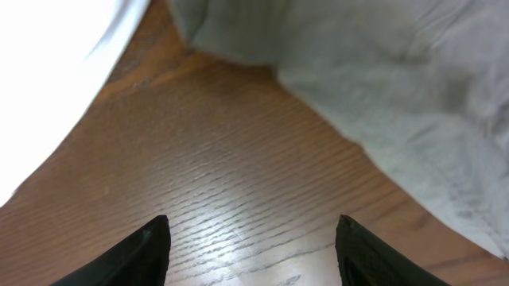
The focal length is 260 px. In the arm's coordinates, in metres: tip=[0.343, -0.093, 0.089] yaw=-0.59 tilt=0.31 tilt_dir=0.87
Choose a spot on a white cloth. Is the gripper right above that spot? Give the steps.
White cloth: pixel (394, 63)
Going straight down, the gripper lands at: (247, 172)
Error right in the picture ≈ 0.104 m
Error up in the picture ≈ 0.080 m
Picture right, in the arm's axes = (cos(yaw), sin(yaw)) = (cos(-0.59), sin(-0.59)) = (0.831, -0.556)
Picture up, in the arm's axes = (-sin(yaw), cos(yaw)) = (0.556, 0.831)
Move = error right × picture right + error up × picture up = 0.104 × (0.831, -0.556) + 0.080 × (0.556, 0.831) = (0.131, 0.009) m
Target = tip + move = (0.343, -0.093) + (0.131, 0.009) = (0.474, -0.084) m
Distance to move = √(0.131² + 0.009²) = 0.131 m
Lined up (within 0.02 m)? 0.131 ≥ 0.02, so no
